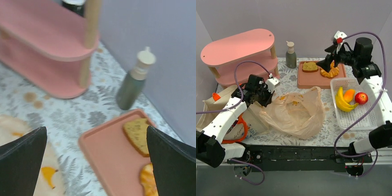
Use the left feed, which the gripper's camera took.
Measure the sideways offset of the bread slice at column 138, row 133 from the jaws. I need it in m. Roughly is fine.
Roughly 0.12 metres to the right.

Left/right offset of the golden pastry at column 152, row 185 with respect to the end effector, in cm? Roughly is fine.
Roughly 14 centimetres to the right for the golden pastry at column 152, row 185.

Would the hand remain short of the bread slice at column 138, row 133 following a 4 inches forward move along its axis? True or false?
True

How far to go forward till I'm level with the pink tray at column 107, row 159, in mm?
Approximately 123 millimetres.

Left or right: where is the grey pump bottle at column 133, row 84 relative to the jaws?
Right, judging by the image.

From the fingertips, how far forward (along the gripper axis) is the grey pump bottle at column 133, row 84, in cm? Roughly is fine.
I'd say 29 centimetres.

